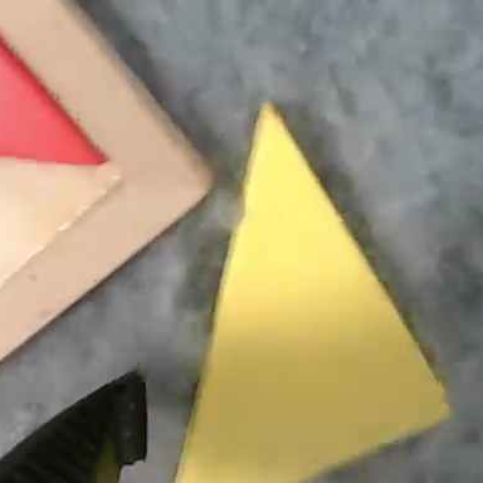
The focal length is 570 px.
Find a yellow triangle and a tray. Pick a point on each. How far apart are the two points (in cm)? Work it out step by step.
Yellow triangle: pixel (303, 365), depth ≈ 10.6 cm
Tray: pixel (27, 302), depth ≈ 10.0 cm
Offset in the image plane ≈ 5.1 cm
Depth offset = 10.6 - 10.0 = 0.6 cm
Distance = √(offset in the image plane² + depth offset²) = √(5.1² + 0.6²) = 5.1 cm
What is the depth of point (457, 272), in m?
0.104
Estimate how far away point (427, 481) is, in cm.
12.6
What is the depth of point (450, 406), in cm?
10.9
